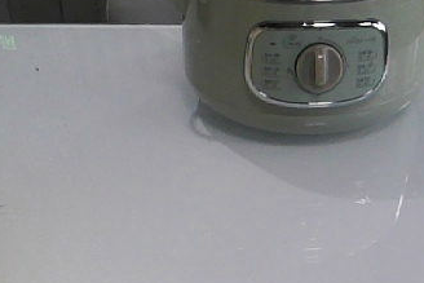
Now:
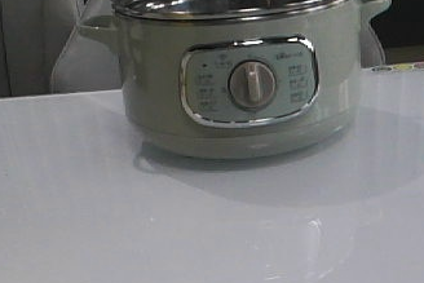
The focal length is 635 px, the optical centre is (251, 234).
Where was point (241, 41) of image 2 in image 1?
[312, 23]
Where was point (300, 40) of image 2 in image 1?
[373, 24]
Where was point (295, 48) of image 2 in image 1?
[367, 33]
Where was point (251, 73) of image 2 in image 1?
[320, 56]
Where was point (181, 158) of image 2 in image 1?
[237, 122]
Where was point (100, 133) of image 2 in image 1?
[156, 81]
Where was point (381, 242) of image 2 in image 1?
out of view
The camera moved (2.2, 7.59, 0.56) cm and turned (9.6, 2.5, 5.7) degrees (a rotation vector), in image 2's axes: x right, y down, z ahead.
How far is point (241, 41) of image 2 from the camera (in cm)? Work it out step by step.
In image 1: (312, 23)
Lens distortion: small
With the camera's turn undone = (312, 23) rotated by (-9.6, -2.5, -5.7) degrees = (267, 133)
Parallax in y = 133 - 41 = 92 px
Pixels from centre = 133 - 234 = -101 px
Depth = (focal length · move down - pixels from centre · move ahead) / parallax = (635 · 7.59 - (-101) · 0.56) / 92 = (4819.65 - (-56.56)) / 92 = 4876.21 / 92 = 53.0 cm
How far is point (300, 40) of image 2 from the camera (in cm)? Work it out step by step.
In image 1: (373, 24)
Lens distortion: small
With the camera's turn undone = (373, 24) rotated by (-9.6, -2.5, -5.7) degrees = (325, 129)
Parallax in y = 129 - 40 = 89 px
Pixels from centre = 129 - 234 = -105 px
Depth = (focal length · move down - pixels from centre · move ahead) / parallax = (635 · 7.59 - (-105) · 0.56) / 89 = (4819.65 - (-58.8)) / 89 = 4878.45 / 89 = 54.8 cm
